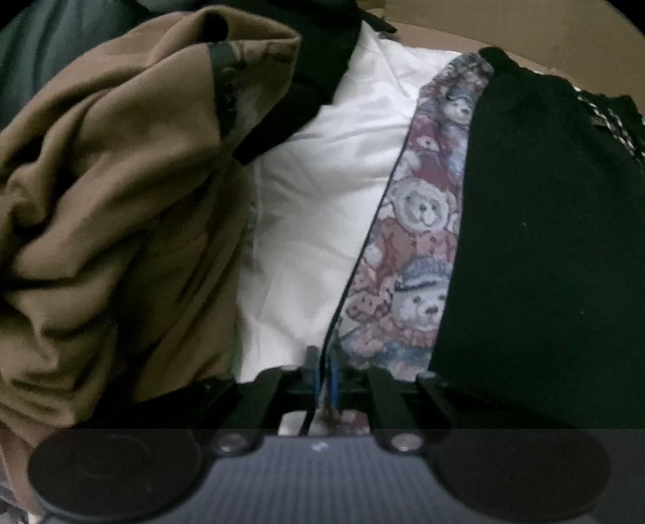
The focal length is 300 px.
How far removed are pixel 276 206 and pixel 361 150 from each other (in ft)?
0.242

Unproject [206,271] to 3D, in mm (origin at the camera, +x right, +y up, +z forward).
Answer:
(-55, 5, 136)

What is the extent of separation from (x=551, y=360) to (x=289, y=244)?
17.5 cm

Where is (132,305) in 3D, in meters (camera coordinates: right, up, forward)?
(-0.083, -0.011, 0.112)

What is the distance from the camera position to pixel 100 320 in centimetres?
9.4

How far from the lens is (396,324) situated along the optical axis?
16.0 cm

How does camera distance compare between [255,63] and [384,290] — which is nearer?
[255,63]

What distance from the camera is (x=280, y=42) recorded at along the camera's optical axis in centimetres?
9.7

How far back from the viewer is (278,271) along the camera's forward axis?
17.4 cm

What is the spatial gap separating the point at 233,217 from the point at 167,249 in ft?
0.127

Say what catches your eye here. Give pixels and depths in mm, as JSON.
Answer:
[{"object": "teddy-bear print cloth", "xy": [419, 250], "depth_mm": 169}, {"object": "crumpled brown garment", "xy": [121, 202], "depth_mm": 86}, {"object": "black garment", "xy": [544, 242], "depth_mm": 150}, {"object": "white bedding", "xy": [323, 202], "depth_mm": 192}]

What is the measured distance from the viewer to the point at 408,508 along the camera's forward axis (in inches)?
1.50

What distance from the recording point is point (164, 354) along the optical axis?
0.421 ft

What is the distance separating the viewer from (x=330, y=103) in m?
0.212

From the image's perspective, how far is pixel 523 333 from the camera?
5.40 inches

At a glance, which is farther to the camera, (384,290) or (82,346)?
(384,290)

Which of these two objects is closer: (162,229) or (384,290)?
(162,229)

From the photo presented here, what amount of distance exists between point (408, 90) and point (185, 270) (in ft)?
0.787
